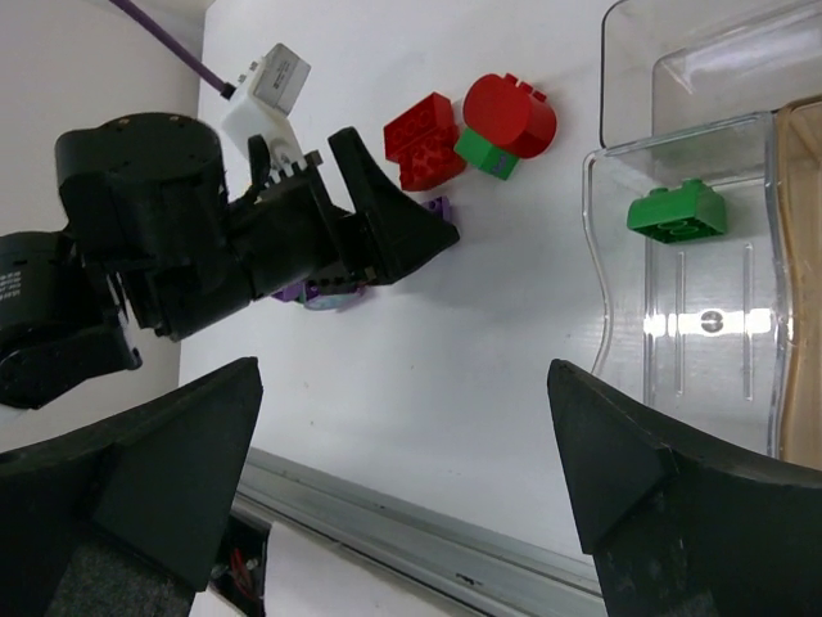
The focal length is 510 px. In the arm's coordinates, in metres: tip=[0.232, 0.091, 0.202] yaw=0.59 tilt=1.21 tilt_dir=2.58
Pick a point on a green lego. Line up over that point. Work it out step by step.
Green lego: pixel (686, 212)
Going straight down, the gripper lands at: (659, 376)
Gap right in the image ≈ 0.036 m
Gap up in the image ≈ 0.072 m
Image right, in the arm's axes = (cos(yaw), sin(yaw)) = (cos(0.59), sin(0.59)) = (0.831, 0.556)
Image up, in the arm's axes = (-sin(yaw), cos(yaw)) = (-0.556, 0.831)
Move = gap right * image right + gap up * image up = 0.036 * (0.831, 0.556) + 0.072 * (-0.556, 0.831) = (-0.010, 0.080) m
Target = tip + move = (0.232, 0.091) + (-0.010, 0.080) = (0.222, 0.171) m
Length of the move = sqrt((-0.010)^2 + 0.080^2) = 0.081 m
Lined up already (within 0.02 m)? 0.081 >= 0.02, so no
